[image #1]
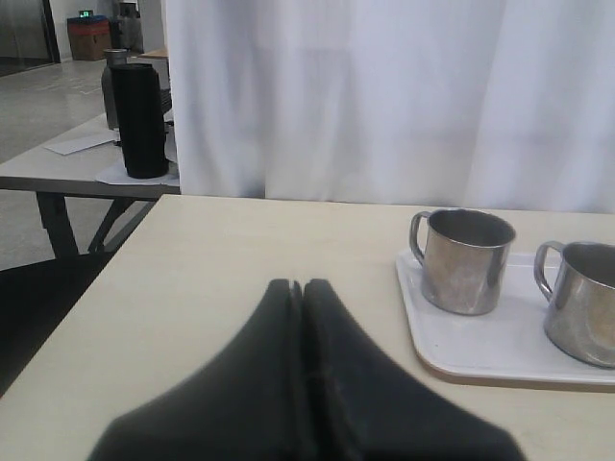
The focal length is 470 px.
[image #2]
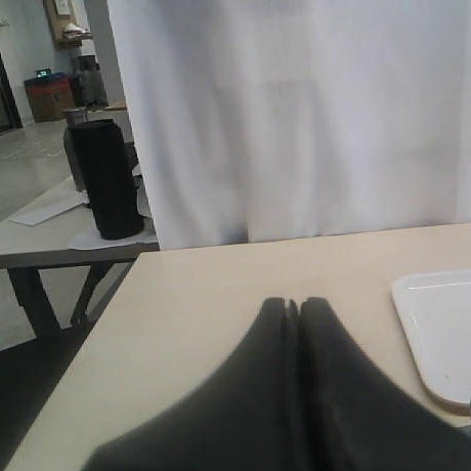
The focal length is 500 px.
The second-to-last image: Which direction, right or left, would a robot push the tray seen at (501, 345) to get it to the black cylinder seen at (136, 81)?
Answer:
Left
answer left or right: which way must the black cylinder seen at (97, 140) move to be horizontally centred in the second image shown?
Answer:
Right
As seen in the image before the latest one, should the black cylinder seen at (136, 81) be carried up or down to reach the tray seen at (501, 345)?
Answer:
Down
